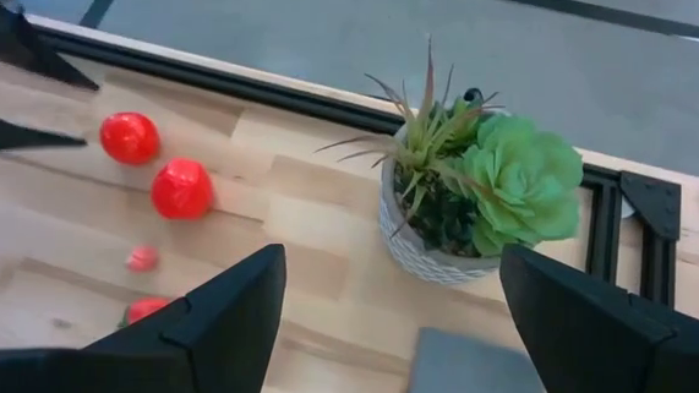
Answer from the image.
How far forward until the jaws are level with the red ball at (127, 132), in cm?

The red ball at (127, 132) is 29.8 centimetres ahead.

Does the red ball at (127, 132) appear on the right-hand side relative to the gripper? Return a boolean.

false

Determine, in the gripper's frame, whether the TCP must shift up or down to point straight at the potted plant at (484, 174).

You'd move down.

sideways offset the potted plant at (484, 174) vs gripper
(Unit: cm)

Should be 6.5 centimetres right.

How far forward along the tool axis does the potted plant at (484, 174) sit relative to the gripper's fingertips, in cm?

About 14.9 centimetres.

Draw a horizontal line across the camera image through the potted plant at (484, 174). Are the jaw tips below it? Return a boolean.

True.

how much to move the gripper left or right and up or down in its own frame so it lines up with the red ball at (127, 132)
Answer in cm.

Move the gripper 25.1 centimetres left and 2.8 centimetres down.

